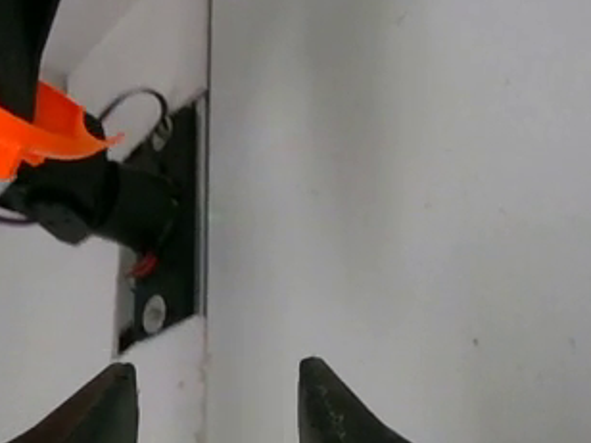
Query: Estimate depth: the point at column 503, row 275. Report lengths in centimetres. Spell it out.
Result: thirty-six centimetres
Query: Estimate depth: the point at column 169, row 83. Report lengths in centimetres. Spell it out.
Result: sixty-nine centimetres
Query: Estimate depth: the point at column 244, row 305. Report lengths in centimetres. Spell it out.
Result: fifty-one centimetres
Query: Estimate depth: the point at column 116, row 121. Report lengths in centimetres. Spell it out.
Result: seventy-six centimetres
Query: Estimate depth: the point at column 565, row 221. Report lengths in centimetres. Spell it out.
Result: thirty-five centimetres
